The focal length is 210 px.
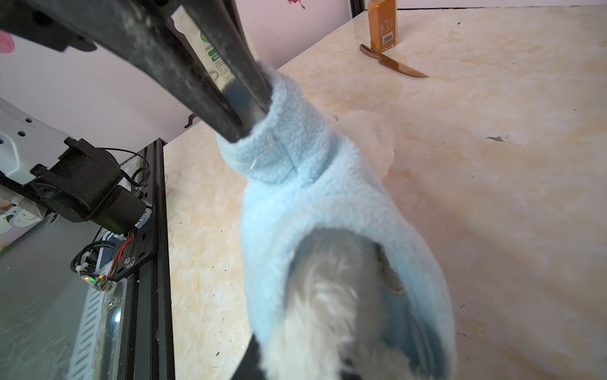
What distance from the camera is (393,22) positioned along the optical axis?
0.421m

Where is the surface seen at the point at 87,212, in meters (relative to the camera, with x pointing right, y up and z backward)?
(-0.289, -0.043, -0.297)

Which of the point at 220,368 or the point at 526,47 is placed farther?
the point at 526,47

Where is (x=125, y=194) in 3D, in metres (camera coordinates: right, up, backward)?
(-0.272, -0.022, -0.342)

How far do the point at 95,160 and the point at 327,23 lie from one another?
699 mm

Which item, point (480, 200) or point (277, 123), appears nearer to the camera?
point (277, 123)

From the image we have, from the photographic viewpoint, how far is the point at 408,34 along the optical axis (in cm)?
46.2

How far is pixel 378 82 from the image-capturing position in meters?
0.391

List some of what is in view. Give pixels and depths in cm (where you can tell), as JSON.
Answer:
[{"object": "shirt", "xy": [329, 197]}, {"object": "jar", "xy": [382, 24], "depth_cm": 41.9}]

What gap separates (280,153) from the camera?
79mm

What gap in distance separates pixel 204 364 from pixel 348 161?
238mm

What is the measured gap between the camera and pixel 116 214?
1.075 feet

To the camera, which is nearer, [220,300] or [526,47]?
[220,300]

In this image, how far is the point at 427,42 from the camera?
1.358 ft

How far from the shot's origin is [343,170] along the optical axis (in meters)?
0.078

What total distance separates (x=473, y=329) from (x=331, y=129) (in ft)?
0.585

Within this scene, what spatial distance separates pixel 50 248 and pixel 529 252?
0.754 meters

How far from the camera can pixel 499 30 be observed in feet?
1.170
